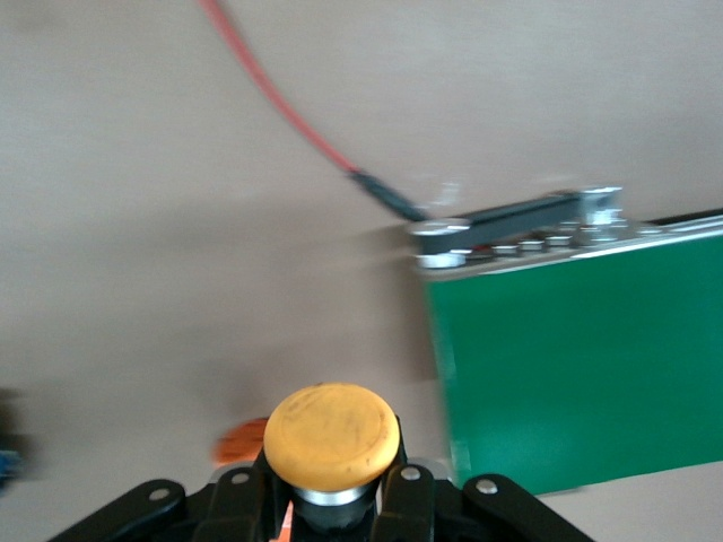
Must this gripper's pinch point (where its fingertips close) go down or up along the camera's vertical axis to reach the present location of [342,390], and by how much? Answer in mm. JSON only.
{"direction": "up", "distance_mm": 27}

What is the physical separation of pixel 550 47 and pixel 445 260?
14.7 cm

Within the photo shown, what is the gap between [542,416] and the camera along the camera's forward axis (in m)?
0.253

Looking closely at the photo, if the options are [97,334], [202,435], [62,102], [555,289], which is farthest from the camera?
[202,435]

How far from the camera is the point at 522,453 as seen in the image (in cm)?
26.0

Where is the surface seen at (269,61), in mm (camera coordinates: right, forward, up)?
(-55, 252, 124)

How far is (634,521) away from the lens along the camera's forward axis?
0.372 metres

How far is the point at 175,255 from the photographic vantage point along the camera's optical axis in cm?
28.4

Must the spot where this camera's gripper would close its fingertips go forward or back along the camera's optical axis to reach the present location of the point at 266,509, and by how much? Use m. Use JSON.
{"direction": "back", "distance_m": 0.048}

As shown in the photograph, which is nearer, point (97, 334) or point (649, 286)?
point (649, 286)

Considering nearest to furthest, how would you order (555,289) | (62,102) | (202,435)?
(555,289) < (62,102) < (202,435)

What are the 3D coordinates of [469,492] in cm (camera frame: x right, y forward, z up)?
(2.6, 10.7, -5.3)

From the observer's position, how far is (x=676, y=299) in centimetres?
23.5

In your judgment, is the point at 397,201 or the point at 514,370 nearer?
the point at 514,370

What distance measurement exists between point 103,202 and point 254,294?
0.109 m

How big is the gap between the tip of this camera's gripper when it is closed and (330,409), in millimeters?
40

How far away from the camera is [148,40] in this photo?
9.66 inches

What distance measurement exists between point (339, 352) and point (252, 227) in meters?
0.106

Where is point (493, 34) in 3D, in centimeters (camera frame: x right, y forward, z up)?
(7.5, 25.3, 14.1)

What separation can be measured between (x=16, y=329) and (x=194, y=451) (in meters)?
0.148

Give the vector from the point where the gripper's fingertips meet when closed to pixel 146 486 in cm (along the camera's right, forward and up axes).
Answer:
(-4.5, -5.5, 0.9)

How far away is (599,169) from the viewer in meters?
0.280

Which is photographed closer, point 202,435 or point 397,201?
point 397,201

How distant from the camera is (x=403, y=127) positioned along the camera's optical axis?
0.267 meters

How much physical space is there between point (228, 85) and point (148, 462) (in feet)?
0.910

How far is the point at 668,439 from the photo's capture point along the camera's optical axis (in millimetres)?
260

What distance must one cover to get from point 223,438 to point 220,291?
113mm
